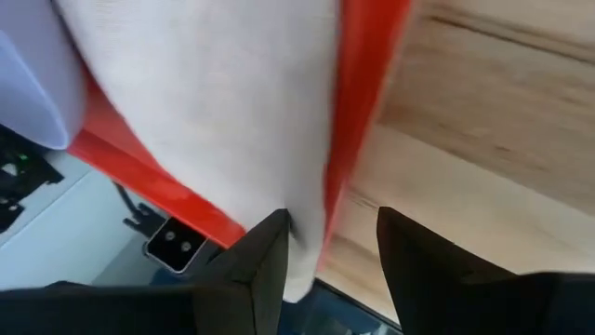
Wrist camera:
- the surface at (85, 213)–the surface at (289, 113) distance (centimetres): 283.5
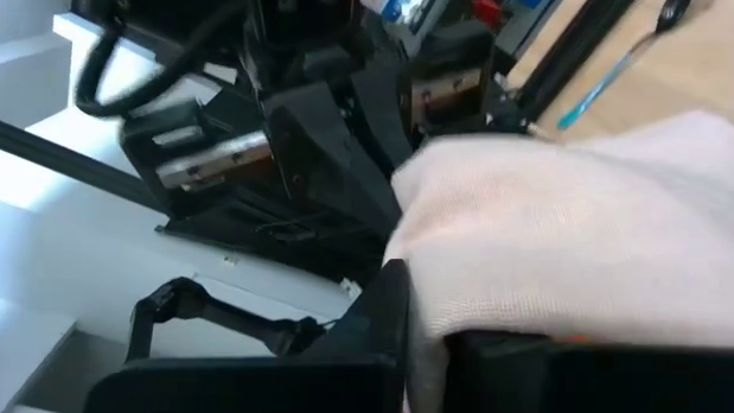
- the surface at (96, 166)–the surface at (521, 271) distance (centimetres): 71.5
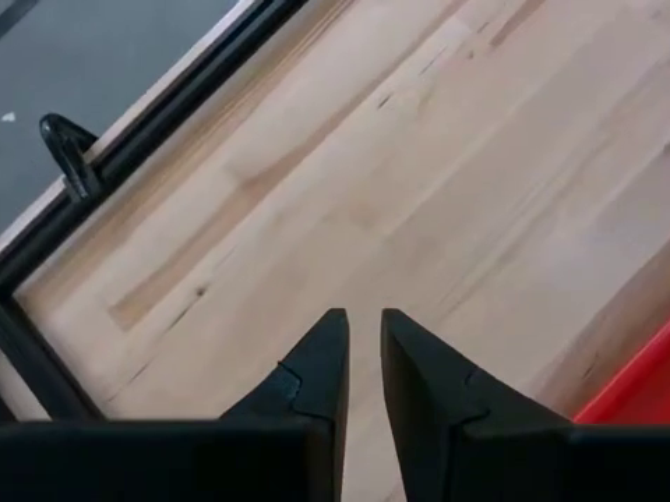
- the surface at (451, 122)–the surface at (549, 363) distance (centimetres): 18.3
